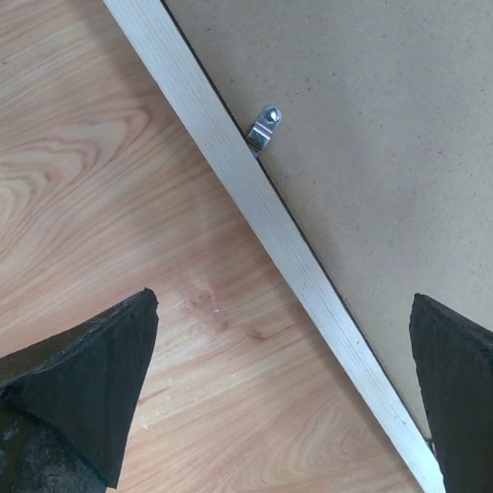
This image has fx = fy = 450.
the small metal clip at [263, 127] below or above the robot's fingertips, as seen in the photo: above
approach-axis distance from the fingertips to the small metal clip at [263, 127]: 9.1 cm
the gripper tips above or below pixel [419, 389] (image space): above
